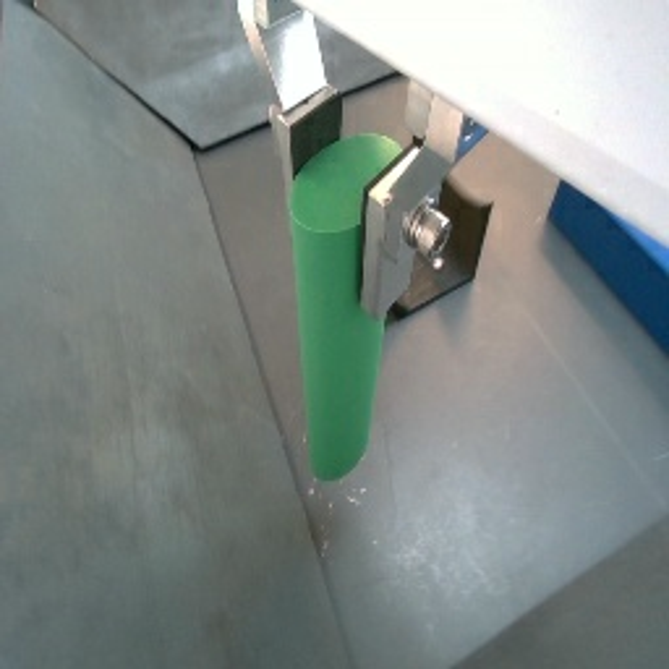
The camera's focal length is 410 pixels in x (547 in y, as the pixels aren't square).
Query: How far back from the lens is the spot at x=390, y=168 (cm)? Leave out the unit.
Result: 11.5
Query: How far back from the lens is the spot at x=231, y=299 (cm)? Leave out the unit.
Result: 40.3
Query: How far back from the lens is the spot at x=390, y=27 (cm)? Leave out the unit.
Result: 7.8
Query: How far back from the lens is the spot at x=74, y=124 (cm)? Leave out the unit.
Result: 39.9
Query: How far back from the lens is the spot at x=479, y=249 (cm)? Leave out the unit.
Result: 38.5
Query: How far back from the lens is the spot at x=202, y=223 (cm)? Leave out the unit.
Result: 44.6
